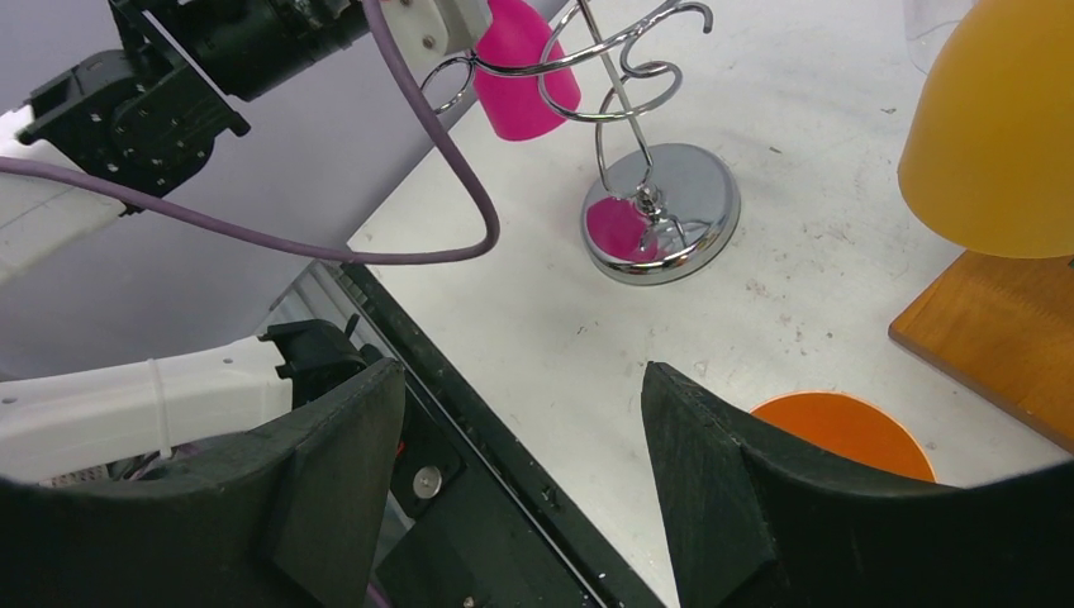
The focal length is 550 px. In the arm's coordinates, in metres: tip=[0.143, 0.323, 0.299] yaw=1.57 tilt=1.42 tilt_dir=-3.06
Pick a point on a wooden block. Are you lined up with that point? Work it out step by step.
Wooden block: at (985, 326)
Going straight down, the gripper lands at: (725, 522)
Gap right in the picture ≈ 0.181 m
Gap up in the picture ≈ 0.100 m
Picture right, in the arm's axes = (cos(yaw), sin(yaw)) = (cos(1.57), sin(1.57)) = (0.001, 1.000)
Picture up, in the arm's axes = (-sin(yaw), cos(yaw)) = (-1.000, 0.001)
Move = gap right × picture right + gap up × picture up = 0.181 × (0.001, 1.000) + 0.100 × (-1.000, 0.001) = (-0.100, 0.181) m
Goal = tip + move = (0.143, 0.323) + (-0.100, 0.181) = (0.043, 0.504) m
Length of the move = √((-0.100)² + 0.181²) = 0.207 m
Lined up (within 0.02 m)? 0.207 ≥ 0.02, so no
